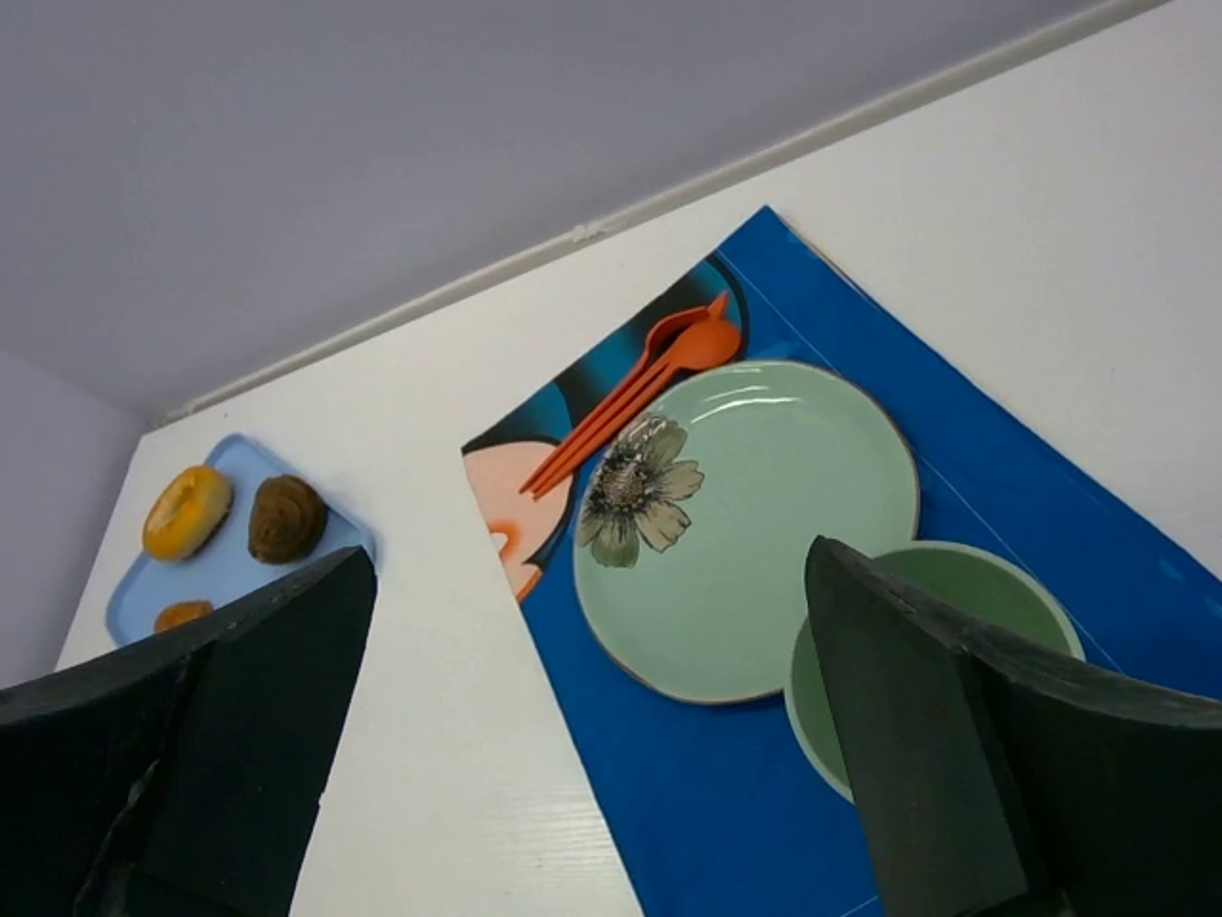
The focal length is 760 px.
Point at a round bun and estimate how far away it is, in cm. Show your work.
Position in the image: (193, 507)
Endpoints: (155, 556), (218, 472)
Apparent size = sqrt((218 - 155)^2 + (556 - 472)^2) = 105 px
Physical size: about 9.3 cm
Distance = focal length * physical size / apparent size = 760 * 9.3 / 105 = 67.3 cm
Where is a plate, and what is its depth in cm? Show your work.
Position in the image: (753, 459)
Endpoints: (615, 658), (853, 386)
Apparent size = sqrt((853 - 615)^2 + (658 - 386)^2) = 361 px
Physical size: about 19.6 cm
Distance = focal length * physical size / apparent size = 760 * 19.6 / 361 = 41.3 cm
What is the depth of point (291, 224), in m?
0.649
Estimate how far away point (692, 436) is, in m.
0.464
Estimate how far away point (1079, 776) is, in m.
0.072
